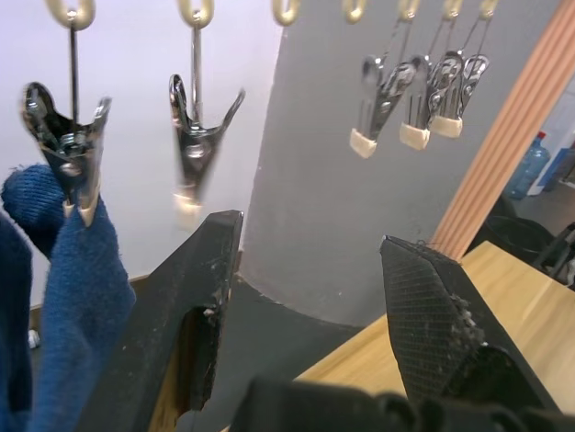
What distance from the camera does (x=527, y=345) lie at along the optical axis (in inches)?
15.35

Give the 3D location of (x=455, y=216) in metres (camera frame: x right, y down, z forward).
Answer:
(0.242, 0.001, 0.521)

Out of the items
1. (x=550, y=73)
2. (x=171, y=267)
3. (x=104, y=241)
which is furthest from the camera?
(x=550, y=73)

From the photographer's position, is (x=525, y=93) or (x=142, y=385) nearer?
(x=142, y=385)

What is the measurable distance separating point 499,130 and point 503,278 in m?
0.20

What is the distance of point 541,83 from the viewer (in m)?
0.38

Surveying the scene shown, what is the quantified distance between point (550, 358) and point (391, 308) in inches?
15.75

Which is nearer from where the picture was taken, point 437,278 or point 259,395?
point 259,395

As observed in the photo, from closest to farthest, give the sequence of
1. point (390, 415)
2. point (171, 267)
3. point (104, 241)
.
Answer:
point (390, 415), point (171, 267), point (104, 241)

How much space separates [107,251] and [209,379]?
9.3 cm

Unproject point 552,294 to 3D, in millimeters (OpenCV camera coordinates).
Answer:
(345, 102, 467)

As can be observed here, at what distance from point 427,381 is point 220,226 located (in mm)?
55

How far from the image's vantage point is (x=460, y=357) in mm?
65

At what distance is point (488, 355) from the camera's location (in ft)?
0.21

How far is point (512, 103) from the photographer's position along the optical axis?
41.3cm

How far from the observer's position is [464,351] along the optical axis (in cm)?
6.5

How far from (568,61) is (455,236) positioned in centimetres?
25.9

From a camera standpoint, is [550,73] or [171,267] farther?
[550,73]

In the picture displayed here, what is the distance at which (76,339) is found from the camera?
0.474 ft

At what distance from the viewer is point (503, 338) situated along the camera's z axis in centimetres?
6.4

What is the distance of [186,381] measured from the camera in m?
0.07

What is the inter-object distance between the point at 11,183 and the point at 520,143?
482 mm

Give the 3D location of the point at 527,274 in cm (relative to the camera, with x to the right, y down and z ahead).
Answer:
(33.1, 8.0, 49.5)
